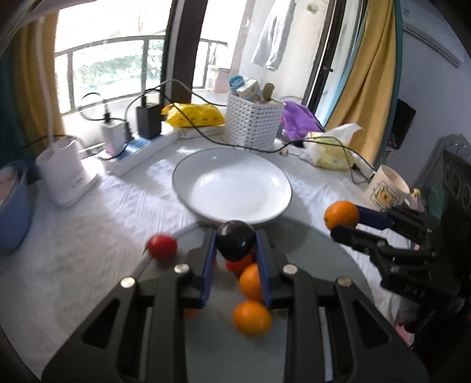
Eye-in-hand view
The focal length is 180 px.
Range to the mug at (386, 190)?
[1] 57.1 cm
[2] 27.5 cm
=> [2]
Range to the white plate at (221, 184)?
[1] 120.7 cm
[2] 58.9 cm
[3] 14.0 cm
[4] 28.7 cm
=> [4]
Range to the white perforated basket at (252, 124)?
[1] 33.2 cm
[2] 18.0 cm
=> [1]
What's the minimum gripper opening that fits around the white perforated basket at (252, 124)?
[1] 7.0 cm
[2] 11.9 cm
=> [2]
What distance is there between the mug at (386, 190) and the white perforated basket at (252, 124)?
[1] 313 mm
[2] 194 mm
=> [1]
